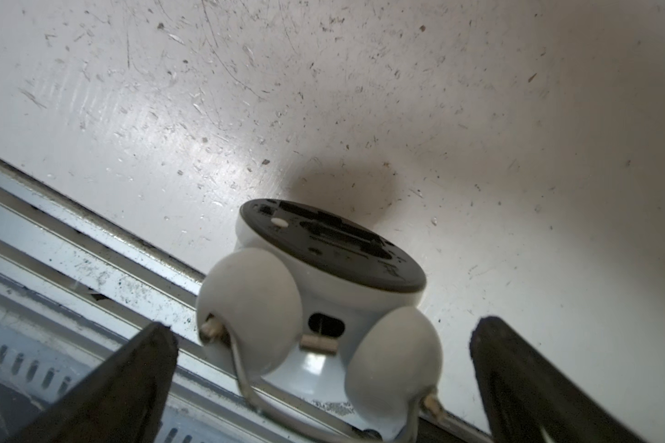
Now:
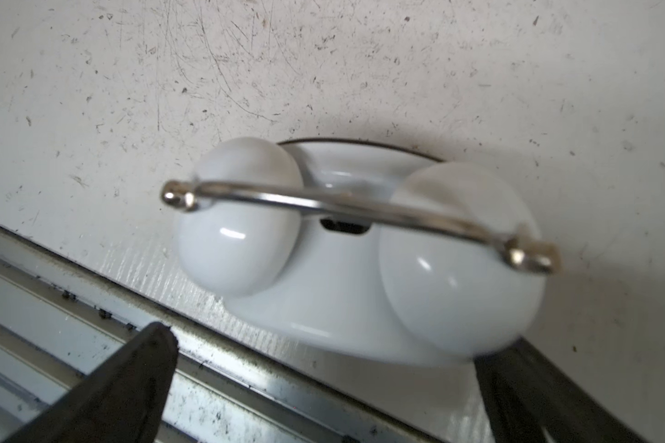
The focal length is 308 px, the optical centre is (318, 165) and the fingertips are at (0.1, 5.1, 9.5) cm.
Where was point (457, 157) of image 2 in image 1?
[416, 182]
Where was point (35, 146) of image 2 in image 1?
out of view
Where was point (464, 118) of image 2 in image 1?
[434, 151]
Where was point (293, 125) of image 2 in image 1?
[280, 109]
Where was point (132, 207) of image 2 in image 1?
[103, 145]
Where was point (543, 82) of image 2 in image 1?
[508, 139]
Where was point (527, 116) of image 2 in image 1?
[483, 164]
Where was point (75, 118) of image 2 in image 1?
[14, 15]
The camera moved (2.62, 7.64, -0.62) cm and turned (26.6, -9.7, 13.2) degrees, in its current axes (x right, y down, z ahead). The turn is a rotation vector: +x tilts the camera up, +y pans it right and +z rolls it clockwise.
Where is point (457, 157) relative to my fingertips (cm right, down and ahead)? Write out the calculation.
Same point in image 1: (416, 182)
Lens distortion: small
Corrected for the turn = (416, 182) rotated by (-26.6, 9.7, -13.2) degrees = (516, 311)
Shift in y = 311 - 157 = 154 px
Pixels from centre = 311 - 165 = 146 px
Depth = (focal length * move down - pixels from centre * move ahead) / shift = (308 * 7.64 - 146 * (-0.62)) / 154 = (2353.12 - (-90.52)) / 154 = 2443.64 / 154 = 15.9 cm
Right of the camera = (x - centre x) * depth / focal length = (457 - 318) * 15.9 / 308 = 7.2 cm
Down from the camera = (y - centre y) * depth / focal length = (157 - 165) * 15.9 / 308 = -0.4 cm
From the fingertips = (right, down, depth) - fingertips = (7.2, -0.4, 15.9) - (0.1, 5.1, 9.5) = (7.1, -5.5, 6.4) cm
Would closing now pinch that exact spot? no
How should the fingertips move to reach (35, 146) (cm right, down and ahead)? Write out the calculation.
Same point in image 1: out of view, so can't triangulate
Depth by eye: about 20.6 cm
Right of the camera = (x - centre x) * depth / focal length = (35 - 318) * 20.6 / 308 = -18.9 cm
Down from the camera = (y - centre y) * depth / focal length = (146 - 165) * 20.6 / 308 = -1.3 cm
From the fingertips = (right, down, depth) - fingertips = (-18.9, -1.3, 20.6) - (0.1, 5.1, 9.5) = (-19.0, -6.4, 11.1) cm
Would closing now pinch that exact spot? no
